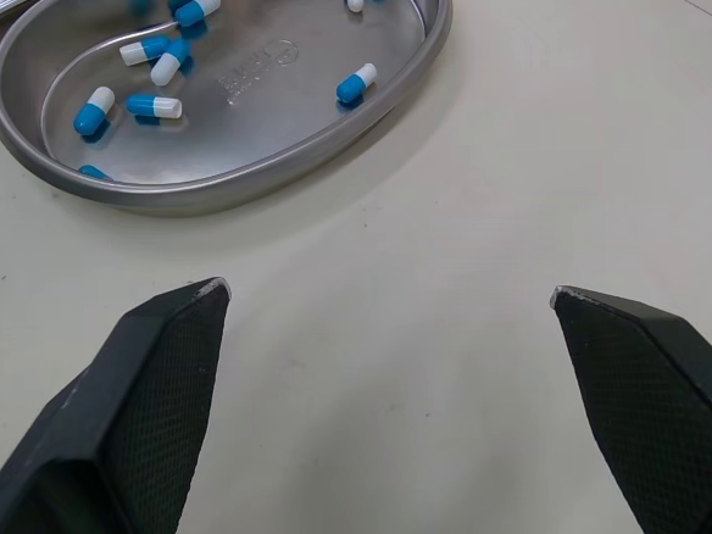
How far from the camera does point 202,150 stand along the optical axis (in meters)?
0.177

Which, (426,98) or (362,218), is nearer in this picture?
(362,218)

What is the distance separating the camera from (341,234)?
16.5 cm

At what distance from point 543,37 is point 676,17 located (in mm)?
70

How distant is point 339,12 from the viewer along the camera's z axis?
21.2 cm

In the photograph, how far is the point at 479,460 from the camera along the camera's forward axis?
0.422ft

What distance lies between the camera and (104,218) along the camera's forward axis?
0.538 ft

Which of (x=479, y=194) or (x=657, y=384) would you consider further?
(x=479, y=194)

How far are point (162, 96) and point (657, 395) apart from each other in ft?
0.622

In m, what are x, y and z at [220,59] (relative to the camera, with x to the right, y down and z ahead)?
(-0.057, -0.087, 0.197)

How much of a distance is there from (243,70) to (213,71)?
1.2 cm

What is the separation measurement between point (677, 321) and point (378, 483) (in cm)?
8.7

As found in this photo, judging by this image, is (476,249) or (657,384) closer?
(657,384)

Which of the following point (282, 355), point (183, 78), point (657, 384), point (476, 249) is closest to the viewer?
point (657, 384)

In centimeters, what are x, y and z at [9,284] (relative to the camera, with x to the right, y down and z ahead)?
(-11.2, 0.6, 15.2)

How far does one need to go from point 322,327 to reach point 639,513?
0.312ft

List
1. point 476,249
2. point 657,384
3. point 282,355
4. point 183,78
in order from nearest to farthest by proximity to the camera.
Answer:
point 657,384 → point 282,355 → point 476,249 → point 183,78

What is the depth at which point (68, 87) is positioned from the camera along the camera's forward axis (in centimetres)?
18.4

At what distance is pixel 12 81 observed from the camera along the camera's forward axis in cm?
16.3

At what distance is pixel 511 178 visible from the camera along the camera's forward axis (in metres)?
0.178

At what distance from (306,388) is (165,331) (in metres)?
0.075

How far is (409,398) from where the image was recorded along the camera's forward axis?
0.455 feet

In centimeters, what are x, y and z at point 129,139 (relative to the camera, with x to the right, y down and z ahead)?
(-8.5, -4.8, 17.8)
